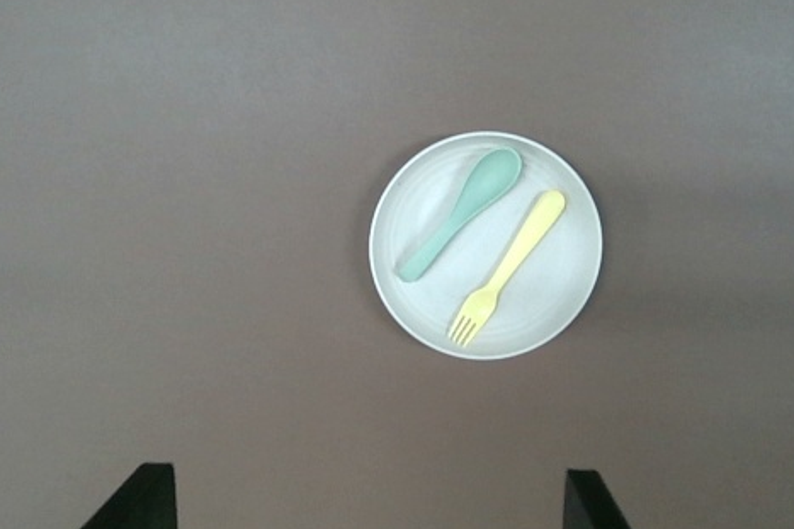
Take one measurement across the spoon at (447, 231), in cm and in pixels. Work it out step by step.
Actual span ≈ 14.7 cm
Edges: (406, 281), (515, 150)
Span in pixels = √((515 − 406)² + (281 − 150)²) = 170 px
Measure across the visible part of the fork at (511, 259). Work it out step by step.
Actual span ≈ 16.0 cm
Edges: (455, 340), (558, 192)
Span in pixels = √((558 − 455)² + (340 − 192)²) = 180 px
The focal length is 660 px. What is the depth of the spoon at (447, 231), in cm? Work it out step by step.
Depth = focal length × actual span / span in pixels = 660 × 14.7 / 170 = 57.1 cm
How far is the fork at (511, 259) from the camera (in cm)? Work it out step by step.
Depth = focal length × actual span / span in pixels = 660 × 16.0 / 180 = 58.7 cm
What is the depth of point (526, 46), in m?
0.555
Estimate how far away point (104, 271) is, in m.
0.604
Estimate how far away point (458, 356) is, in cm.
58.9
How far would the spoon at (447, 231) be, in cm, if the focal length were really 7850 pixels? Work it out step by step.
Depth = focal length × actual span / span in pixels = 7850 × 14.7 / 170 = 678.8 cm
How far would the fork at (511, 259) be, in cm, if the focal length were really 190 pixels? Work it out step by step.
Depth = focal length × actual span / span in pixels = 190 × 16.0 / 180 = 16.9 cm
